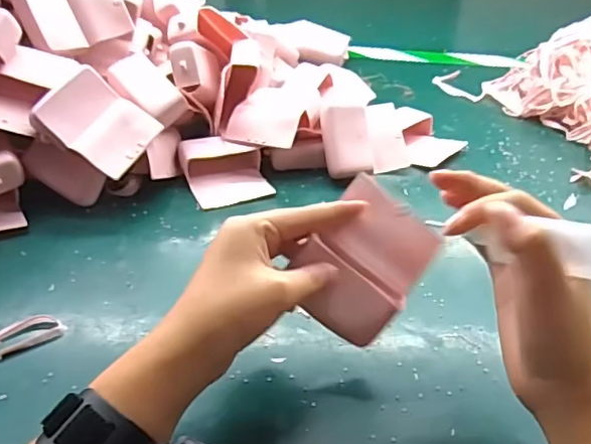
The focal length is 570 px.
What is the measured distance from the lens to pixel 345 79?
2.261 ft

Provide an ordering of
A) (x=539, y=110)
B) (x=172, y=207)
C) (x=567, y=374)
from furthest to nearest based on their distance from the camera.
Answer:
(x=539, y=110)
(x=172, y=207)
(x=567, y=374)

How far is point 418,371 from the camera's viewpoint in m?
0.364

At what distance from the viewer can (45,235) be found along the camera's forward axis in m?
0.472

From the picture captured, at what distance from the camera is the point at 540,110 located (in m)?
0.676

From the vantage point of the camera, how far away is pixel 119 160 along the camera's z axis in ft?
1.597

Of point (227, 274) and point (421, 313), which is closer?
point (227, 274)

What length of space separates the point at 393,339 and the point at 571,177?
0.309m

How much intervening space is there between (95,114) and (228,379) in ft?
0.876

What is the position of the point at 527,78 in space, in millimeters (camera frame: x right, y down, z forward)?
(281, -170, 719)

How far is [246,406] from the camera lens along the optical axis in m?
0.338

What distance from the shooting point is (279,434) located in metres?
0.323

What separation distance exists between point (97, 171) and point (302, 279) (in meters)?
0.247

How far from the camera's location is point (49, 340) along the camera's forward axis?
14.82 inches

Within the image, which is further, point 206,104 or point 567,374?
point 206,104

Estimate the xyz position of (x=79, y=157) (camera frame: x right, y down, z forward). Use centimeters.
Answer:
(-17.5, -5.0, 47.6)

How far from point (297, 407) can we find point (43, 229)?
0.272 meters

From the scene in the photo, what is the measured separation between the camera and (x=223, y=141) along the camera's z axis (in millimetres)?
553

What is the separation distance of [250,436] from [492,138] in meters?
0.459

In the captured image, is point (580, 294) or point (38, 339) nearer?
point (580, 294)

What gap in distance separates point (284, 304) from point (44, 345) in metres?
0.179

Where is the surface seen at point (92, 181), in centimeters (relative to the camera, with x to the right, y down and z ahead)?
(-16.8, -3.1, 48.3)

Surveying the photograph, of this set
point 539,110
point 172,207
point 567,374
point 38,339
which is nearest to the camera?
point 567,374
